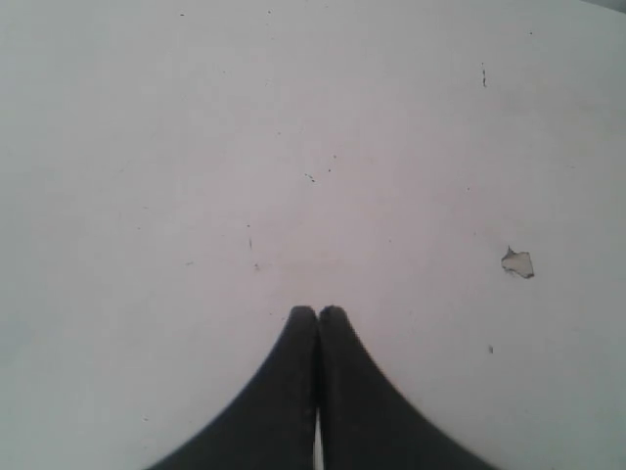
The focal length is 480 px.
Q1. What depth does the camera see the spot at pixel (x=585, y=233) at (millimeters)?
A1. I'd estimate 337 mm.

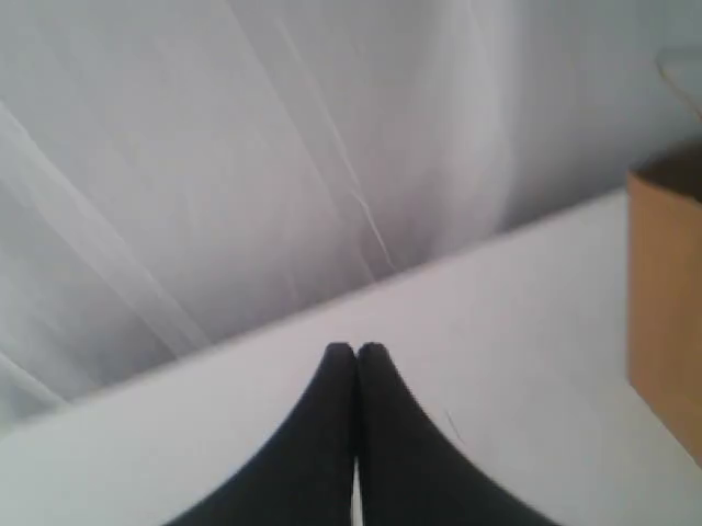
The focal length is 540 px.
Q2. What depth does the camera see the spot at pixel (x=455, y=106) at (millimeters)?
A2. I'd estimate 726 mm.

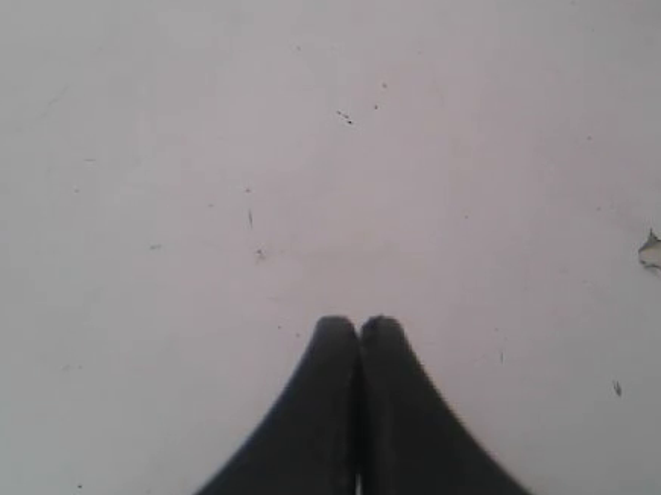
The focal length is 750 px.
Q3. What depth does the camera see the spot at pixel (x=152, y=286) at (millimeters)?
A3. I'd estimate 256 mm.

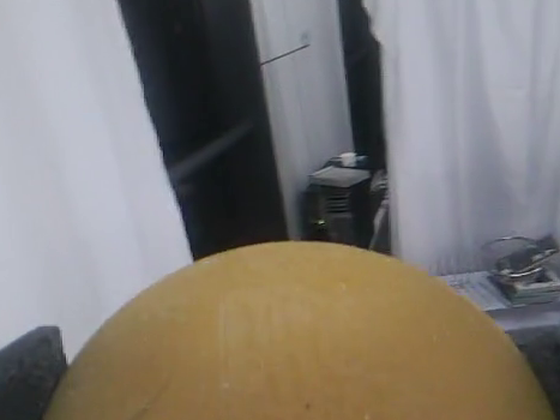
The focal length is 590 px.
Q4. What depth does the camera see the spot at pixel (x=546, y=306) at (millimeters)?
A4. I'd estimate 1820 mm.

